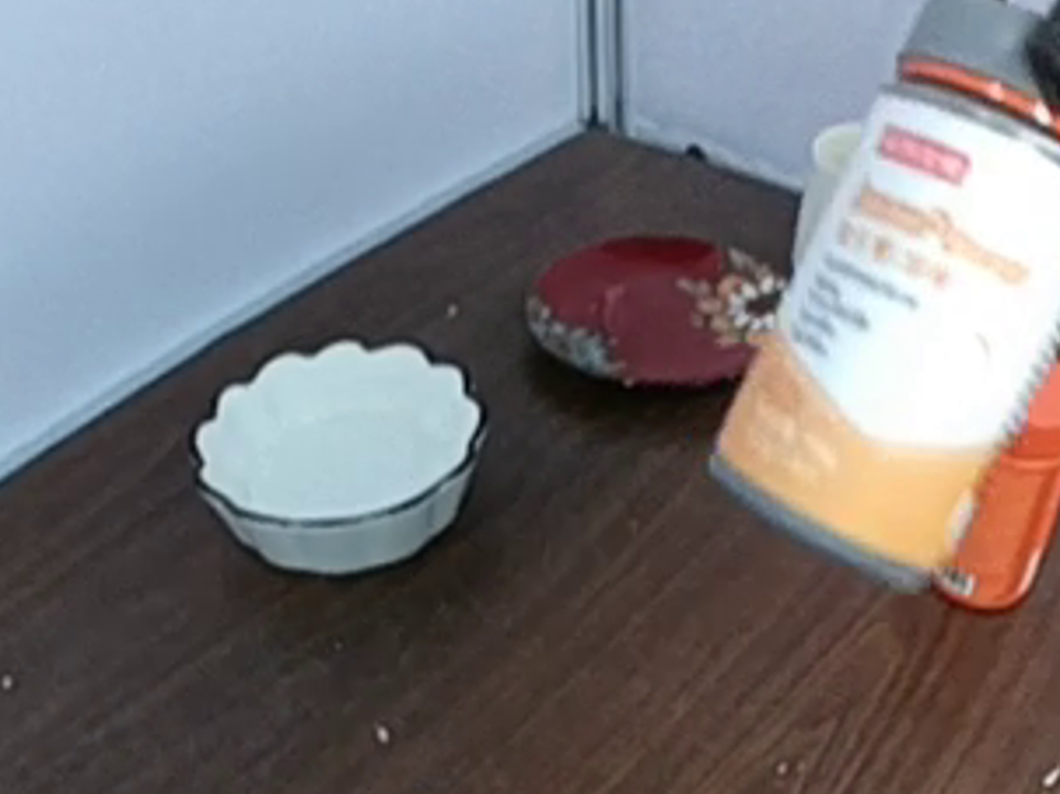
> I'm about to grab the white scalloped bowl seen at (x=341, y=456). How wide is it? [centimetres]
13.0 cm
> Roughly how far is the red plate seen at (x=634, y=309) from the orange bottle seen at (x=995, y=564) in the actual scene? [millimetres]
279 mm
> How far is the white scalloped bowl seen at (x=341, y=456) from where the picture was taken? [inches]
23.0 in
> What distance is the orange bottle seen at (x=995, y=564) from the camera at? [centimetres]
48.0 cm
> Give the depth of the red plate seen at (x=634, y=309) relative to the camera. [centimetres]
67.5 cm
